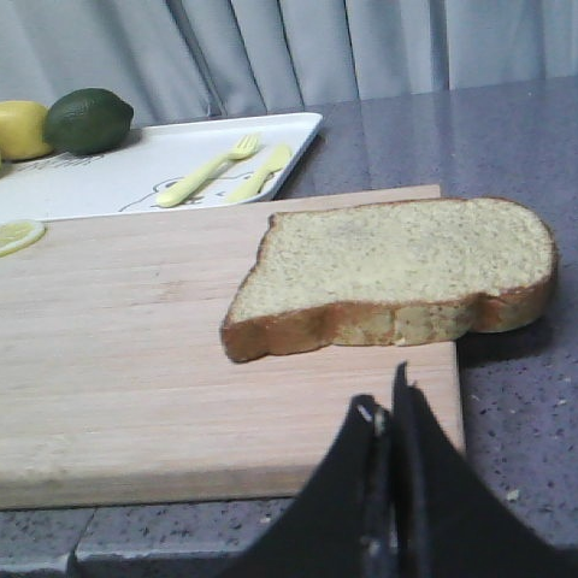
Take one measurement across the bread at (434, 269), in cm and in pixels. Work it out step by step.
True size: about 13.8 cm
Edge pixels: (239, 289), (556, 258)
Size in pixels = sqrt((556 - 239)^2 + (289 - 258)^2) = 319 px
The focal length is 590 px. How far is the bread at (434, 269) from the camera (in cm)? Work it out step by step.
Depth = focal length * true size / size in pixels = 590 * 13.8 / 319 = 25.5 cm
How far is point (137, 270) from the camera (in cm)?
33.2
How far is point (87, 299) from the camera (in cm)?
30.8
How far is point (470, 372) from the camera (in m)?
0.246
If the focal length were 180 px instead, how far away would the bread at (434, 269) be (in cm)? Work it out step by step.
Depth = focal length * true size / size in pixels = 180 * 13.8 / 319 = 7.8 cm
